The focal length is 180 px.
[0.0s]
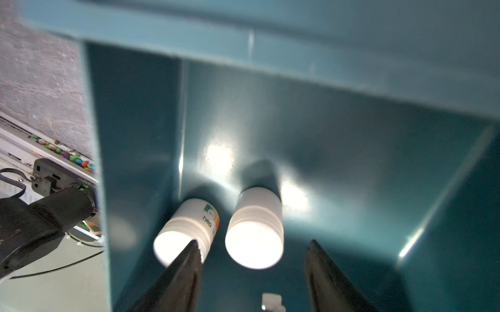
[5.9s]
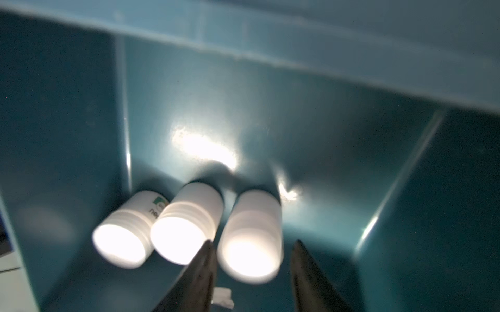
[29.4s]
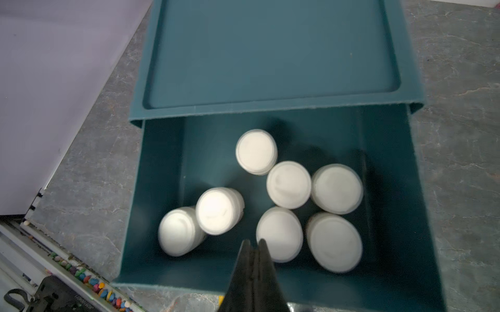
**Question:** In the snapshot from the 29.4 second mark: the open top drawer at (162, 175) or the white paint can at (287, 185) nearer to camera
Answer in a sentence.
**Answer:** Weighing the open top drawer at (162, 175) against the white paint can at (287, 185) for camera distance, the nearer is the white paint can.

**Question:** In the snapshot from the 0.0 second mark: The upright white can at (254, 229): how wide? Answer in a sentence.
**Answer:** The breadth of the upright white can at (254, 229) is about 34 millimeters.

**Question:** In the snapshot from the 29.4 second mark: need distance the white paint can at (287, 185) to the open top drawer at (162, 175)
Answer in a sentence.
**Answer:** The estimated distance from the open top drawer at (162, 175) to the white paint can at (287, 185) is 106 millimeters.

